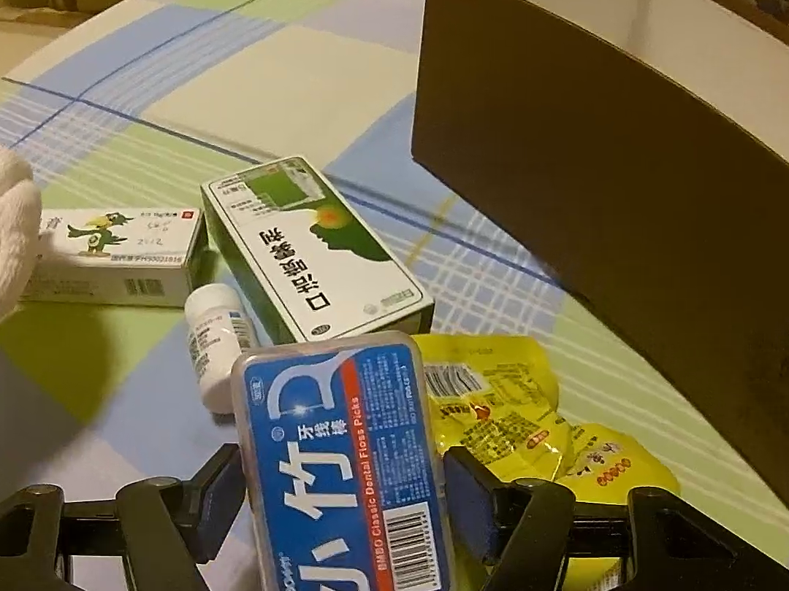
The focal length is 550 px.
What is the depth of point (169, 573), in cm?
6.6
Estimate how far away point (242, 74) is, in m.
0.366
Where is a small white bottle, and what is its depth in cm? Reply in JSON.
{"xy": [215, 341], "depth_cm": 19.7}
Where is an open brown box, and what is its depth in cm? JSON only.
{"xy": [675, 260], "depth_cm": 18.7}
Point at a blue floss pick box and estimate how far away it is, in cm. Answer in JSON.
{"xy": [346, 465], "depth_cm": 14.5}
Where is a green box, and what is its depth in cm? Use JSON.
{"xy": [317, 253], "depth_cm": 22.1}
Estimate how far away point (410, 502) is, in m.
0.145
